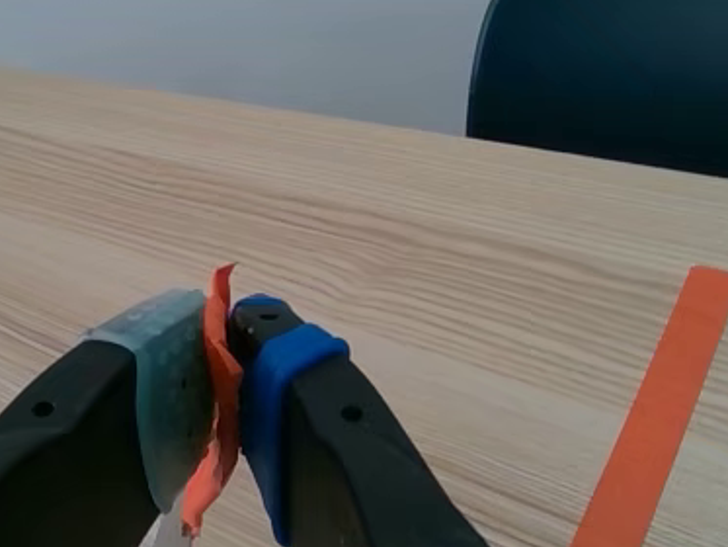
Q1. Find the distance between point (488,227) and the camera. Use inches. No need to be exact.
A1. Looks like 15 inches.

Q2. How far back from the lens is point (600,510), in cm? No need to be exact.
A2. About 27 centimetres from the camera.

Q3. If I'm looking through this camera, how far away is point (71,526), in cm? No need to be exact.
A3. It's roughly 8 centimetres from the lens.

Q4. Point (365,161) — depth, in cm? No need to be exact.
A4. Looks like 45 centimetres.

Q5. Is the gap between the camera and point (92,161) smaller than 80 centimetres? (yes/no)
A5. Yes

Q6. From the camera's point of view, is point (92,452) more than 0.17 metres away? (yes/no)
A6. No

